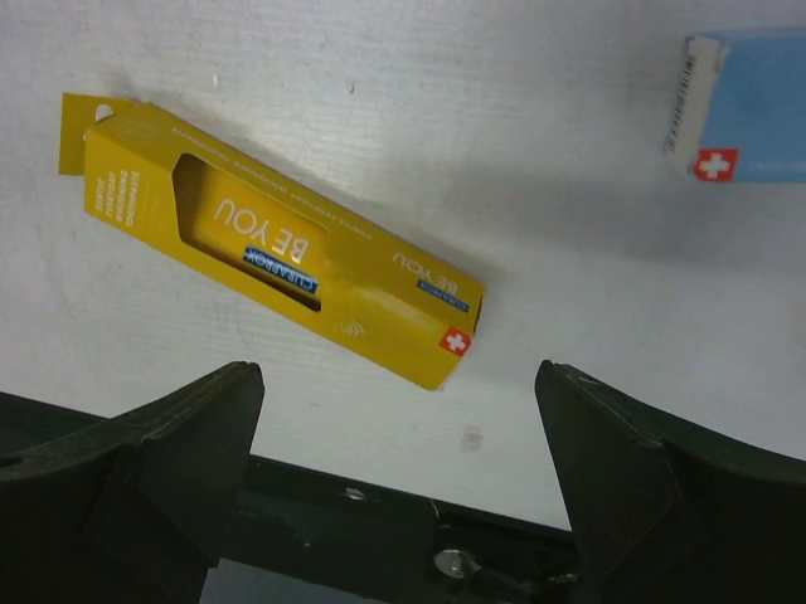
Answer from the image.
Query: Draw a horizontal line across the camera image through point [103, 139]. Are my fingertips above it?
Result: no
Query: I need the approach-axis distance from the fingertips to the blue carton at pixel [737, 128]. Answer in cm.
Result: 3.7 cm
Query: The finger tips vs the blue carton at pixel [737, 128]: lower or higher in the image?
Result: lower
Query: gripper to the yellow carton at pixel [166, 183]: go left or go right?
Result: left
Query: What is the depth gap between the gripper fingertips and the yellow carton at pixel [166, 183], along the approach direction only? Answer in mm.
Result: 65 mm
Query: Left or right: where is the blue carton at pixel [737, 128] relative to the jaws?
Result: right
